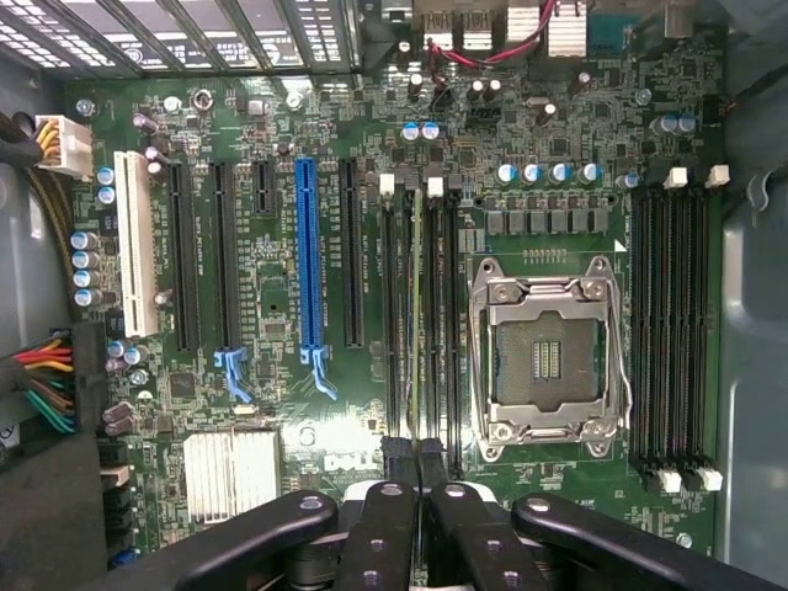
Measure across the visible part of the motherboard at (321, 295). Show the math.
Actual span: about 31.4 cm
Endpoints: (82, 298), (718, 291)
Span in pixels = sqrt((718 - 82)^2 + (298 - 291)^2) = 636 px
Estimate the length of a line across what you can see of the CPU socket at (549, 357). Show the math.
Actual span: about 8.3 cm
Endpoints: (548, 277), (552, 442)
Span in pixels = sqrt((552 - 548)^2 + (442 - 277)^2) = 165 px
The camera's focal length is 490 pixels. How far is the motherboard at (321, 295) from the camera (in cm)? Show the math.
Distance = focal length * actual span / span in pixels = 490 * 31.4 / 636 = 24.2 cm
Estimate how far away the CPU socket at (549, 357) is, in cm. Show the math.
Distance = focal length * actual span / span in pixels = 490 * 8.3 / 165 = 24.6 cm
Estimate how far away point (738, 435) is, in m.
0.24
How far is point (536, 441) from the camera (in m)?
0.24
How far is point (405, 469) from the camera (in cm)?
12.7
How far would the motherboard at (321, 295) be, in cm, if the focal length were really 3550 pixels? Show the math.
Distance = focal length * actual span / span in pixels = 3550 * 31.4 / 636 = 175.3 cm
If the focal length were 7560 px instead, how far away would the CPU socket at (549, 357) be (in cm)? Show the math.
Distance = focal length * actual span / span in pixels = 7560 * 8.3 / 165 = 380.3 cm
